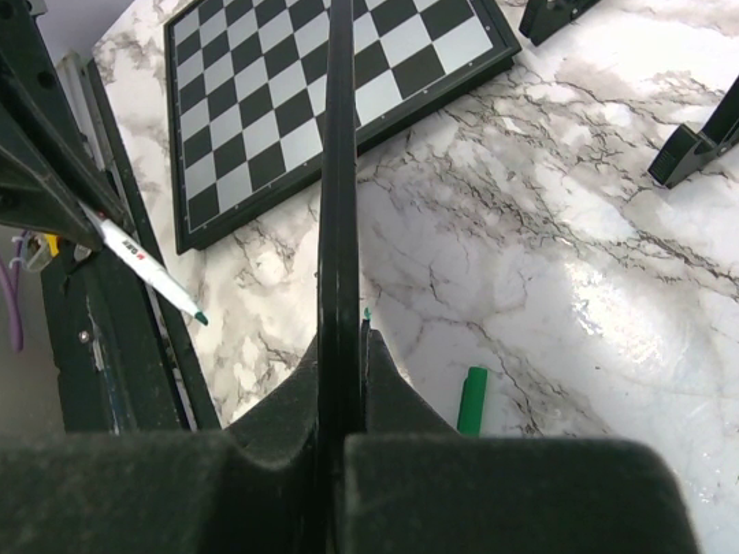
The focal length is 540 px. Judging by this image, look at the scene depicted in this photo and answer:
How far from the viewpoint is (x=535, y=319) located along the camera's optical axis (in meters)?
0.308

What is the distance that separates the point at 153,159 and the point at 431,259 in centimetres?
35.9

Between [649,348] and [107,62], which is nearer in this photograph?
[649,348]

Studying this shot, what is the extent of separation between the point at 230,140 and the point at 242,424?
42.6 centimetres

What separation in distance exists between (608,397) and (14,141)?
31.3 centimetres

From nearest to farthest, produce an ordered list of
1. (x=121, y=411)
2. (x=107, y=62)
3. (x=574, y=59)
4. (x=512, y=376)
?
1. (x=512, y=376)
2. (x=574, y=59)
3. (x=121, y=411)
4. (x=107, y=62)

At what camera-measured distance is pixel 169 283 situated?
237 millimetres

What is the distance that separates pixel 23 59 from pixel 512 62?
0.288 metres

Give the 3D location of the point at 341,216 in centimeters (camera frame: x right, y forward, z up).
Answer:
(-0.5, 9.5, 1.1)

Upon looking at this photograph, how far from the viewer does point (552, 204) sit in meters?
0.326

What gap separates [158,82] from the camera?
61.6cm

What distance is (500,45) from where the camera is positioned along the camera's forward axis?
0.357m

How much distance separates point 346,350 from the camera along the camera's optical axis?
90 mm

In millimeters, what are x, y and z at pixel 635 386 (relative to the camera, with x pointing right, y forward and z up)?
(136, 272, -56)

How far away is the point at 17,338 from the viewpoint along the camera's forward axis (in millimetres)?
584

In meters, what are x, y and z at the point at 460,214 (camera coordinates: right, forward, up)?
(0.061, 0.357, 0.042)

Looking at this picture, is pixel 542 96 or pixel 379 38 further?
pixel 379 38

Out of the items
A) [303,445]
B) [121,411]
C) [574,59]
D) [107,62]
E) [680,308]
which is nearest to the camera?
[303,445]

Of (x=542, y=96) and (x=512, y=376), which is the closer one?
(x=512, y=376)

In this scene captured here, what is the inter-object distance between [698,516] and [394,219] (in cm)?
24.5

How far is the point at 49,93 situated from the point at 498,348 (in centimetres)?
27.0

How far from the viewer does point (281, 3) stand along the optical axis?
0.500 m

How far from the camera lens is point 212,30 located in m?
0.549
